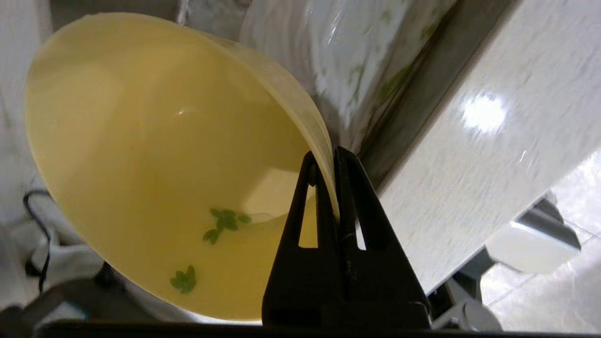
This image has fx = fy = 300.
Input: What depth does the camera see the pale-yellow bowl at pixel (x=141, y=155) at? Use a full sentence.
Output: Judging by eye, the pale-yellow bowl at pixel (x=141, y=155) is 186 millimeters from the camera.
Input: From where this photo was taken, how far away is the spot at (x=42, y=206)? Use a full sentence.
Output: Looking through the camera, the spot at (x=42, y=206) is about 495 millimeters away.
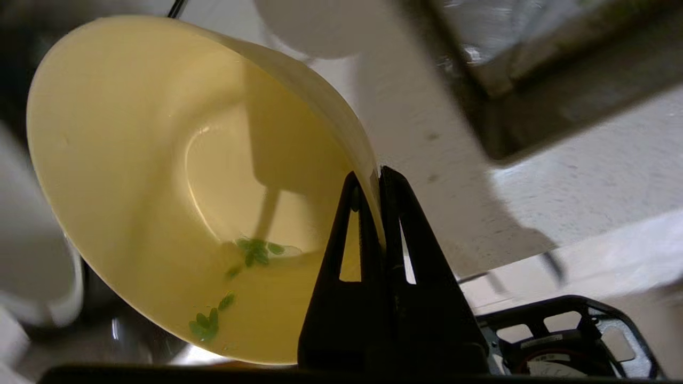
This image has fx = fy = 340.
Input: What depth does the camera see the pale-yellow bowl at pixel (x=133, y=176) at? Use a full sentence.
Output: Judging by eye, the pale-yellow bowl at pixel (x=133, y=176) is 181 millimeters from the camera.
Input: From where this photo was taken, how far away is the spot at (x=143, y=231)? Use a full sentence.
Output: Looking through the camera, the spot at (x=143, y=231) is about 187 millimeters away.
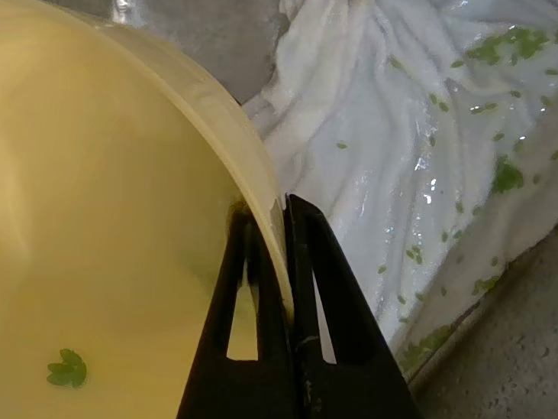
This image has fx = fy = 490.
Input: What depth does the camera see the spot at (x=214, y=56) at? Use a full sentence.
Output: Judging by eye, the spot at (x=214, y=56) is 411 millimeters from the camera.
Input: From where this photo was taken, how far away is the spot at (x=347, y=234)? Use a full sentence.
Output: Looking through the camera, the spot at (x=347, y=234) is about 415 millimeters away.
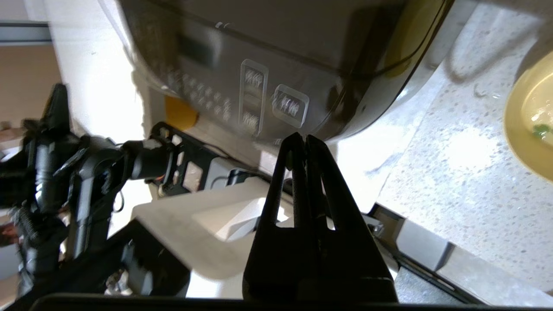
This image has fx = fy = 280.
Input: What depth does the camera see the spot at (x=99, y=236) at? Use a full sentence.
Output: Judging by eye, the spot at (x=99, y=236) is 516 millimeters from the camera.
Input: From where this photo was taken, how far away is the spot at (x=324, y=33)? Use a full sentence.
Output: Looking through the camera, the spot at (x=324, y=33) is about 136 millimeters away.
